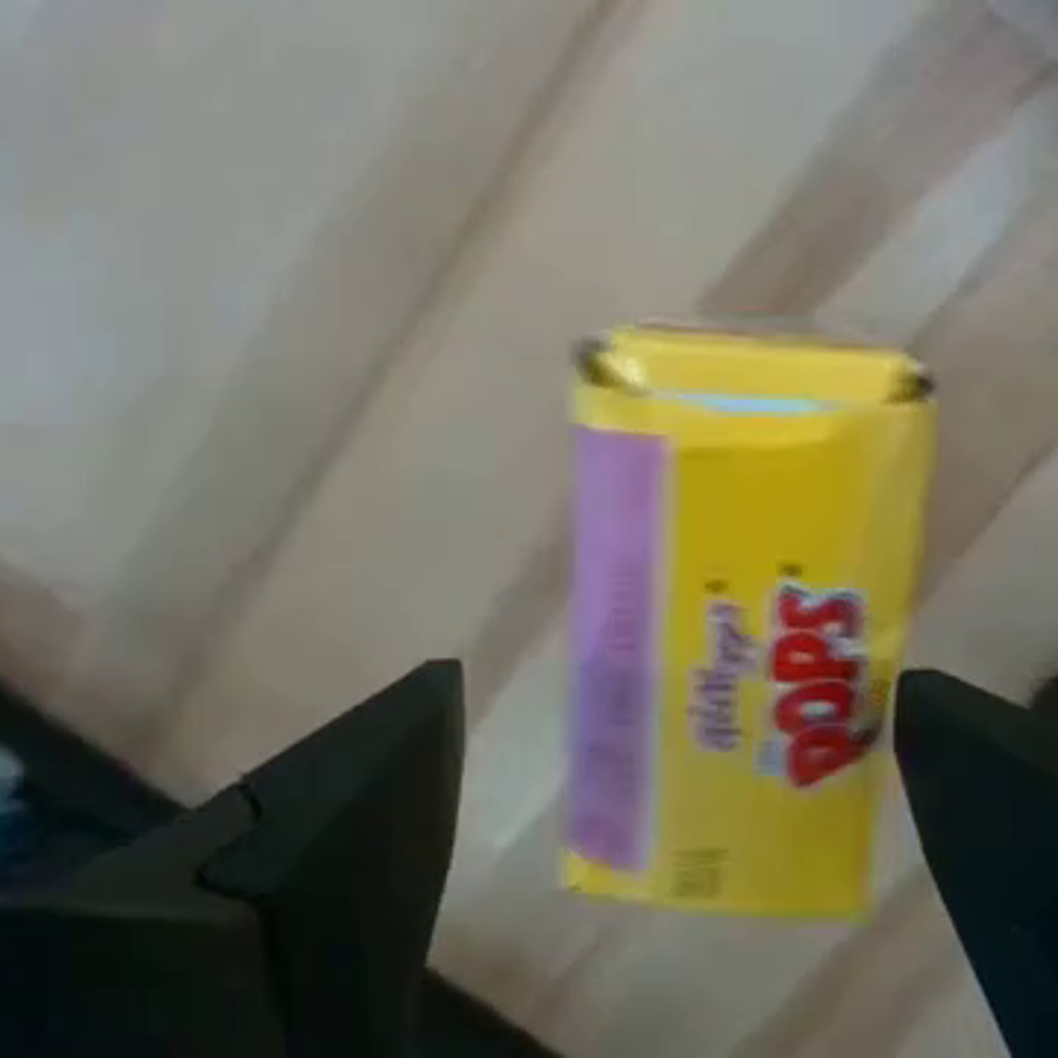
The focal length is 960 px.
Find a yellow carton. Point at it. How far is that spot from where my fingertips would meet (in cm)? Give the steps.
Where the fingertips would meet: at (684, 705), depth ≈ 11.0 cm
Yellow carton: at (753, 436), depth ≈ 10.5 cm
Forward = object depth - fingertip depth = 10.5 - 11.0 = -0.5 cm
Right of the fingertips ≈ 0.7 cm
Down from the fingertips ≈ -3.0 cm
Distance = √(forward² + right² + down²) = √((-0.5)² + 0.7² + (-3.0)²) = 3.1 cm
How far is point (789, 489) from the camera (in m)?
0.106
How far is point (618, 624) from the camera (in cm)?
11.1
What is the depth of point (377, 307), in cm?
22.9
